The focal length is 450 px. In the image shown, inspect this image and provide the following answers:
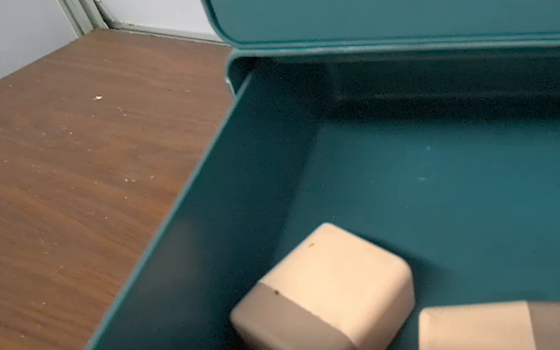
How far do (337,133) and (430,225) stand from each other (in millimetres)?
70

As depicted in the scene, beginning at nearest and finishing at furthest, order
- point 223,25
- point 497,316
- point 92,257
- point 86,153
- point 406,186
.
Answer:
point 497,316 < point 223,25 < point 406,186 < point 92,257 < point 86,153

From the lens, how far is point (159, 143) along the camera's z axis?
1.574ft

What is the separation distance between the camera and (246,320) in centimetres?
13.7

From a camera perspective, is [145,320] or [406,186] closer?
[145,320]

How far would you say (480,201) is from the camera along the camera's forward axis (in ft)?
0.542

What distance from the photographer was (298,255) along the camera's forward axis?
14.9 centimetres

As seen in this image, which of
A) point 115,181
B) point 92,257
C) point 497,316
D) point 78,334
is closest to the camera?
point 497,316

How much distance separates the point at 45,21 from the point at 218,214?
2.229 ft

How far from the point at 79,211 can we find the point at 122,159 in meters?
0.070

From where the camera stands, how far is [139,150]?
475mm

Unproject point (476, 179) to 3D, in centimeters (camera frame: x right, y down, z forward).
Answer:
(8.1, 0.1, 17.4)

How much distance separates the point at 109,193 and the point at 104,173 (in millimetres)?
34

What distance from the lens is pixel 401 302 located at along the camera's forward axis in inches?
5.31

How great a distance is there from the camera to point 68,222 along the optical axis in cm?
40.6

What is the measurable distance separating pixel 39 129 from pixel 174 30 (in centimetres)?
22.9

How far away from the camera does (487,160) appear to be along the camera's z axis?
17.9cm

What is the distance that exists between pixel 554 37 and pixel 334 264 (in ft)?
0.303

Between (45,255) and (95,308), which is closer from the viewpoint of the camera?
(95,308)

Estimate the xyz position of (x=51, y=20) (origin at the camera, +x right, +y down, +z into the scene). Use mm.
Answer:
(-290, -185, 747)

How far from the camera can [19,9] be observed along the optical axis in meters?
0.719

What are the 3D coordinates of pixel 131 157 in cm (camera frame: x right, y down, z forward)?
(-12.7, -1.1, 46.9)
